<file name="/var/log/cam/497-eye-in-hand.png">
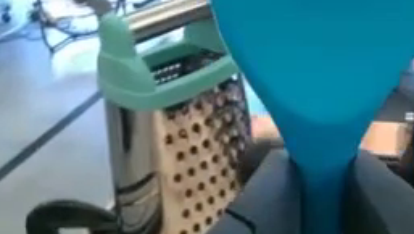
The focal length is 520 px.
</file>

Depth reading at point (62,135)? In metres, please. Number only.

2.63

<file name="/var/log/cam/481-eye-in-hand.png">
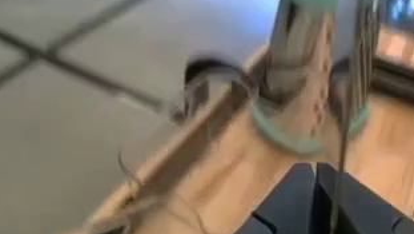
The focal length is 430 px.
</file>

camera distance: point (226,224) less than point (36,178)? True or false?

true

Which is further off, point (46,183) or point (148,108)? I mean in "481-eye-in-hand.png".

point (148,108)

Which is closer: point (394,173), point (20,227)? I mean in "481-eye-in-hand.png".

point (394,173)

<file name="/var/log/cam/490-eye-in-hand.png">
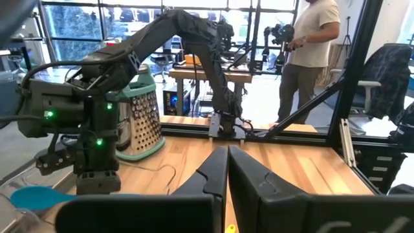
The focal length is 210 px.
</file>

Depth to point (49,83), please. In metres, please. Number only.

0.29

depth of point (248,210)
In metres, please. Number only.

0.07

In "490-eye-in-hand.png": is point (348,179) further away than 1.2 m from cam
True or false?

false

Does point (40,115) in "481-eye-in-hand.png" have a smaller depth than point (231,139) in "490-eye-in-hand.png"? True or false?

false

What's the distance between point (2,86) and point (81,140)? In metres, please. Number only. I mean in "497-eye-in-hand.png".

0.99

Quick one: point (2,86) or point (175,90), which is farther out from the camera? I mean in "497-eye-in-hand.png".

point (2,86)

